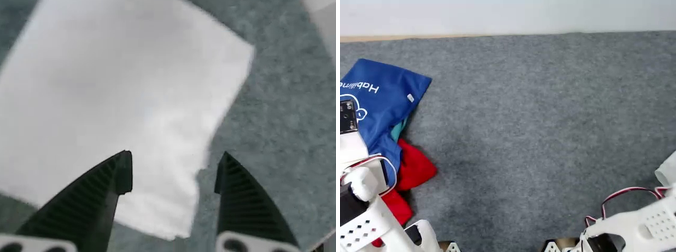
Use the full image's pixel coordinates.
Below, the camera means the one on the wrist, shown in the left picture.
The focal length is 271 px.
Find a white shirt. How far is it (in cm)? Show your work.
Location: (108, 89)
Endpoints: (7, 57), (214, 134)
Apparent size = √((214 − 7)² + (134 − 57)²) = 221 px
Physical size ≈ 16.5 cm
Depth = focal length × physical size ÷ apparent size = 271 × 16.5 ÷ 221 = 20.2 cm
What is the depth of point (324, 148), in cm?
25.9
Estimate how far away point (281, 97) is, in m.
0.243
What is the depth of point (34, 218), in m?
0.083
